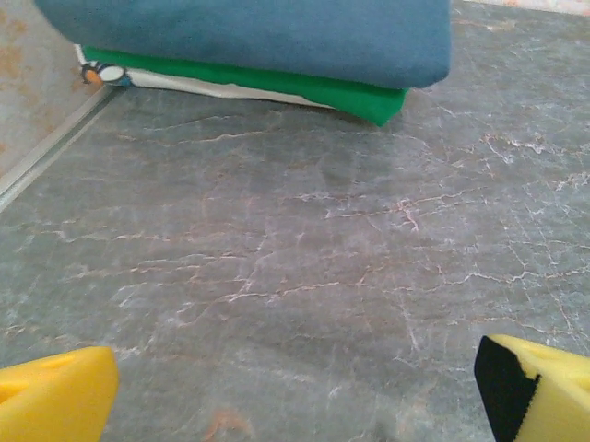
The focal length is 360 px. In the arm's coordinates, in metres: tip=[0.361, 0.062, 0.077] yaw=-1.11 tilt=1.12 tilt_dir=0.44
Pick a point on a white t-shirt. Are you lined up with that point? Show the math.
White t-shirt: at (185, 82)
Where the gripper would land if lowered straight down: (291, 409)
Offset right in the picture ≈ -0.077 m
Offset up in the picture ≈ 0.212 m
Picture right, in the arm's axes = (cos(yaw), sin(yaw)) = (cos(-1.11), sin(-1.11)) = (0.445, -0.896)
Picture up, in the arm's axes = (-sin(yaw), cos(yaw)) = (0.896, 0.445)
Move = offset right × picture right + offset up × picture up = -0.077 × (0.445, -0.896) + 0.212 × (0.896, 0.445) = (0.156, 0.163) m
New position = tip + move = (0.361, 0.062) + (0.156, 0.163) = (0.517, 0.225) m
Distance to move = √(0.156² + 0.163²) = 0.226 m
Lined up (within 0.02 m)? 0.226 ≥ 0.02, so no
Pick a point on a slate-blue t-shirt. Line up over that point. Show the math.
Slate-blue t-shirt: at (259, 31)
Where the gripper would land if lowered straight down: (291, 409)
Offset right in the picture ≈ -0.017 m
Offset up in the picture ≈ 0.164 m
Picture right, in the arm's axes = (cos(yaw), sin(yaw)) = (cos(-1.11), sin(-1.11)) = (0.445, -0.896)
Picture up, in the arm's axes = (-sin(yaw), cos(yaw)) = (0.896, 0.445)
Move = offset right × picture right + offset up × picture up = -0.017 × (0.445, -0.896) + 0.164 × (0.896, 0.445) = (0.139, 0.088) m
New position = tip + move = (0.361, 0.062) + (0.139, 0.088) = (0.500, 0.150) m
Distance to move = √(0.139² + 0.088²) = 0.165 m
Lined up before the move (within 0.02 m)? 0.165 ≥ 0.02, so no
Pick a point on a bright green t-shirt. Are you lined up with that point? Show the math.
Bright green t-shirt: at (304, 87)
Where the gripper would land if lowered straight down: (291, 409)
Offset right in the picture ≈ 0.009 m
Offset up in the picture ≈ 0.178 m
Picture right, in the arm's axes = (cos(yaw), sin(yaw)) = (cos(-1.11), sin(-1.11)) = (0.445, -0.896)
Picture up, in the arm's axes = (-sin(yaw), cos(yaw)) = (0.896, 0.445)
Move = offset right × picture right + offset up × picture up = 0.009 × (0.445, -0.896) + 0.178 × (0.896, 0.445) = (0.163, 0.071) m
New position = tip + move = (0.361, 0.062) + (0.163, 0.071) = (0.524, 0.133) m
Distance to move = √(0.163² + 0.071²) = 0.178 m
Lined up (within 0.02 m)? 0.178 ≥ 0.02, so no
